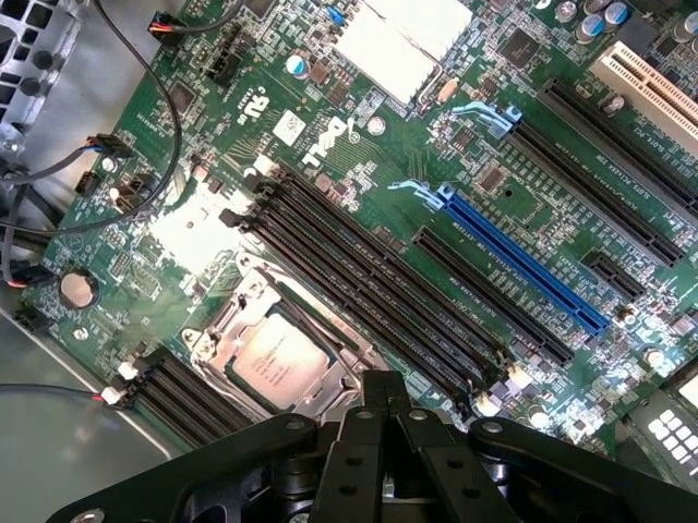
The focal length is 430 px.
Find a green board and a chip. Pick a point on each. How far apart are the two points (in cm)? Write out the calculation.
Green board: at (164, 269), depth ≈ 23.2 cm
Chip: at (519, 48), depth ≈ 17.9 cm
Gap in the image plane ≈ 19.6 cm
Depth gap = 23.2 - 17.9 = 5.3 cm
Distance = √(gap in the image plane² + depth gap²) = √(19.6² + 5.3²) = 20.3 cm
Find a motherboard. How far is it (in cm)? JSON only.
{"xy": [440, 190], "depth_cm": 18.2}
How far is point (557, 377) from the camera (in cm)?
20.4
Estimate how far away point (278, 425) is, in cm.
10.1
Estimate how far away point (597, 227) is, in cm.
18.8
